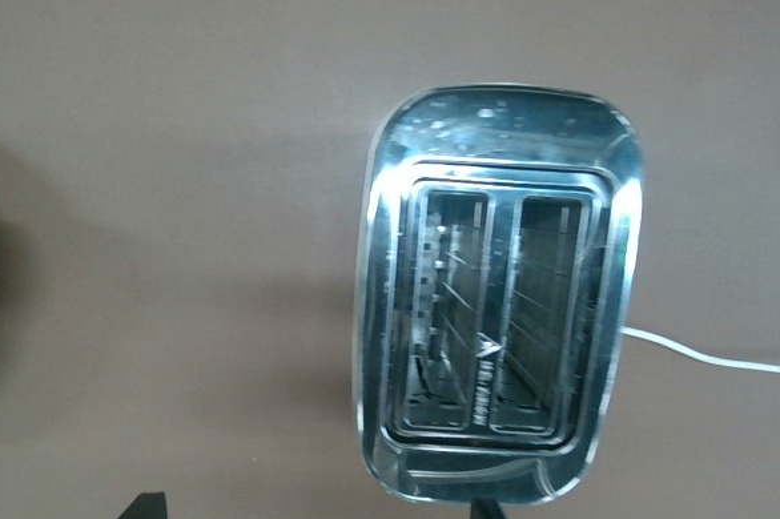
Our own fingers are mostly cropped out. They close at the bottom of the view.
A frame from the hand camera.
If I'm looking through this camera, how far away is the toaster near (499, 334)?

Roughly 30.2 cm from the viewpoint.

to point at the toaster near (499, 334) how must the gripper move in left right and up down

Needs 9.6 cm right and 3.6 cm up to point at the toaster near (499, 334).

